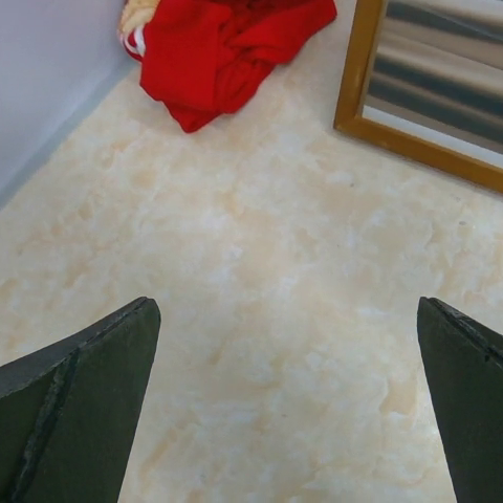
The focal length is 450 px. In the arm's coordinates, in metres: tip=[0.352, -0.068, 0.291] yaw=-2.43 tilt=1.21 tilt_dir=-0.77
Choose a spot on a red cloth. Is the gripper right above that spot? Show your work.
Red cloth: at (218, 41)
Spot straight below the gripper: (356, 370)
Offset right in the picture ≈ -0.115 m
Offset up in the picture ≈ 0.313 m
Picture right, in the arm's axes = (cos(yaw), sin(yaw)) = (cos(-2.43), sin(-2.43)) = (-0.757, -0.653)
Picture up, in the arm's axes = (-sin(yaw), cos(yaw)) = (0.653, -0.757)
Move = offset right × picture right + offset up × picture up = -0.115 × (-0.757, -0.653) + 0.313 × (0.653, -0.757) = (0.291, -0.162) m
Target = tip + move = (0.352, -0.068) + (0.291, -0.162) = (0.643, -0.230) m
Length of the move = √(0.291² + (-0.162)²) = 0.333 m
Lined up (within 0.02 m)? 0.333 ≥ 0.02, so no
